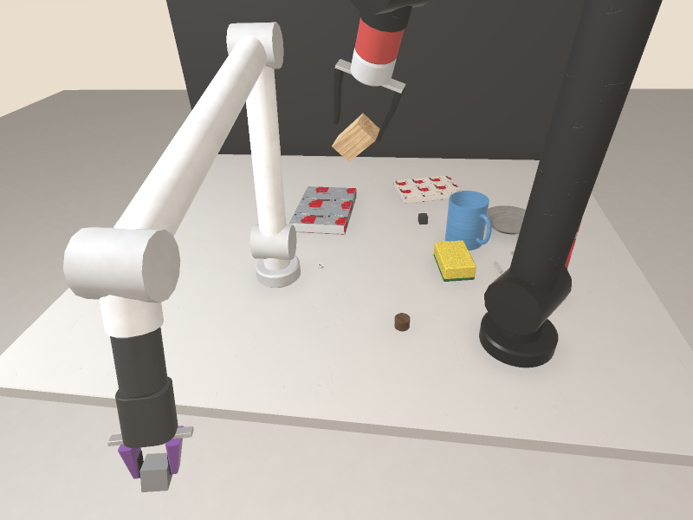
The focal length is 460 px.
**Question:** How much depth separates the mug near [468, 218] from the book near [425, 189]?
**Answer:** 28.6 cm.

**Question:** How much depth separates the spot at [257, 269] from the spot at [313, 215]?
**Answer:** 20.3 cm.

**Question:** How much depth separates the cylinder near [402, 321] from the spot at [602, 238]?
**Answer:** 24.5 cm.

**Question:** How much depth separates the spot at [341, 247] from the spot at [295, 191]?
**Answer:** 26.7 cm.

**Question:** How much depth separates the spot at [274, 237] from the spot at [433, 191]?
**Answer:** 36.5 cm.

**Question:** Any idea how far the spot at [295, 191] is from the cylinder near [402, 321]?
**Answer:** 67.4 cm.

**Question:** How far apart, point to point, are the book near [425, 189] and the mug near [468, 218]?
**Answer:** 31.1 cm.

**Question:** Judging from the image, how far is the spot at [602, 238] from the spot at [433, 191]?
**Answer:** 45.1 cm.

